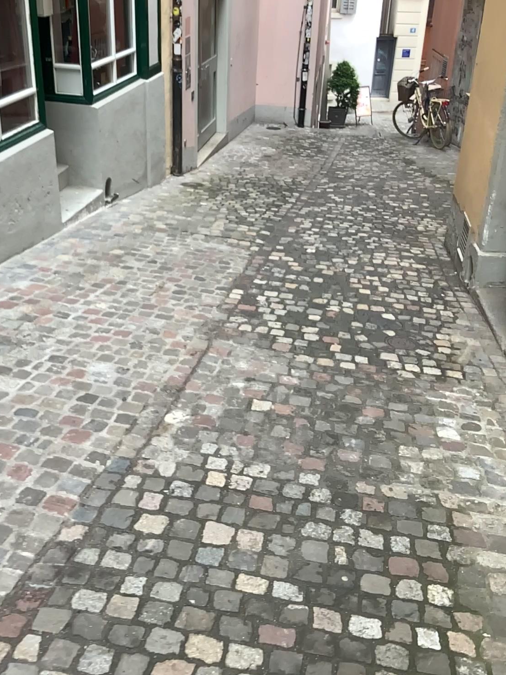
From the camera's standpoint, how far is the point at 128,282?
445 centimetres

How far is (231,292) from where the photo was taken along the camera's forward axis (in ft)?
14.6

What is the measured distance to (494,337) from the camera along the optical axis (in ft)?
13.8

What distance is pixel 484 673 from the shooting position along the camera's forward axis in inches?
78.7

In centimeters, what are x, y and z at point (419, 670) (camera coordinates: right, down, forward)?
(44, 88, 199)

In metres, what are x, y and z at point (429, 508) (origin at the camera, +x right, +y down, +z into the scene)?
(0.63, 0.61, 2.66)

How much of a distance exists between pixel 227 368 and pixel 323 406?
1.76ft

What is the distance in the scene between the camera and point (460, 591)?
2284 mm

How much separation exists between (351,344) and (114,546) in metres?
1.98

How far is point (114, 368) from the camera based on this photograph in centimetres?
348

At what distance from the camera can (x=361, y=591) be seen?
7.42 feet

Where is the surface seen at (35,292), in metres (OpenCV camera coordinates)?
(-1.26, -0.26, 4.19)

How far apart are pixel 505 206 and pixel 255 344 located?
6.52ft

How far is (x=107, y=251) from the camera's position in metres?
4.86

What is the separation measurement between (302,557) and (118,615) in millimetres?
619

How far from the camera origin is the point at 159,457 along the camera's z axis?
285 centimetres

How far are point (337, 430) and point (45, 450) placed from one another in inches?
47.2

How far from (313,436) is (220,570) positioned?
2.97 ft
